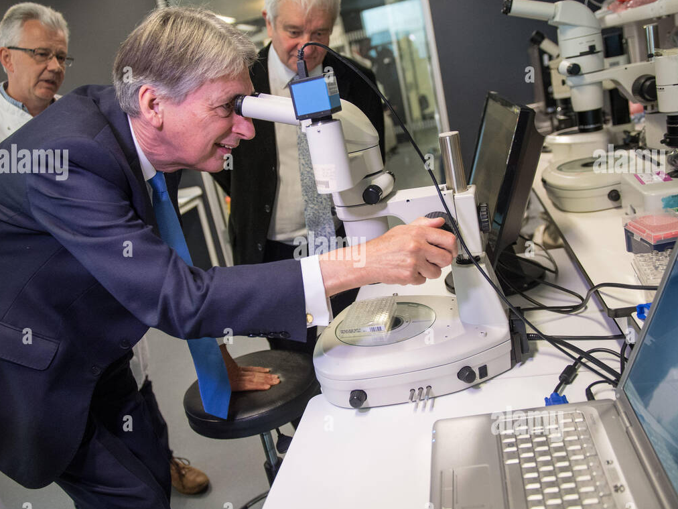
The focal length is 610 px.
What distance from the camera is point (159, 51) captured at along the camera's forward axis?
1.13m

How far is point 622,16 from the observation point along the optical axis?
2012 millimetres

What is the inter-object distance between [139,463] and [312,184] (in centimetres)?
101

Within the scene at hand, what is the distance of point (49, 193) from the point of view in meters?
1.06

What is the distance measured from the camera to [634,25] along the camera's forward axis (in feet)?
8.52

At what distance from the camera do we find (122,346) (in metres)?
1.24

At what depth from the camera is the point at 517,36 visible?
3.63m

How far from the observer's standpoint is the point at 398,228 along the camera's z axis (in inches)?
41.9

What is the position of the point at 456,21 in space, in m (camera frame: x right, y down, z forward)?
(0.70, -1.38, 3.70)

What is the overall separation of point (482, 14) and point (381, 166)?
9.56ft

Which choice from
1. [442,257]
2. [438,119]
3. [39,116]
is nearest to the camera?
[442,257]

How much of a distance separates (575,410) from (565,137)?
1.41 meters

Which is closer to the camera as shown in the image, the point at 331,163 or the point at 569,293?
the point at 331,163

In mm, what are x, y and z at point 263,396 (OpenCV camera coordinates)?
(-178, 335, 1418)

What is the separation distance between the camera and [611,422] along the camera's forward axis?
0.87 m

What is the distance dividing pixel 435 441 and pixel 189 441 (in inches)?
76.7

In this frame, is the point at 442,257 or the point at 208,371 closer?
the point at 442,257

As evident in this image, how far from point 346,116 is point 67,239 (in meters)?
0.53

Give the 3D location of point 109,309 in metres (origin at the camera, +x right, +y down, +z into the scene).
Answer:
(-0.47, 0.11, 1.23)

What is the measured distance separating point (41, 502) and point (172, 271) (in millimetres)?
1911

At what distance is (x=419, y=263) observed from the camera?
40.8 inches

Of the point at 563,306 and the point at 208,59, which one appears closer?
the point at 208,59

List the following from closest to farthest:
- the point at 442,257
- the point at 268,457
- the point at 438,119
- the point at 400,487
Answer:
the point at 400,487
the point at 442,257
the point at 268,457
the point at 438,119
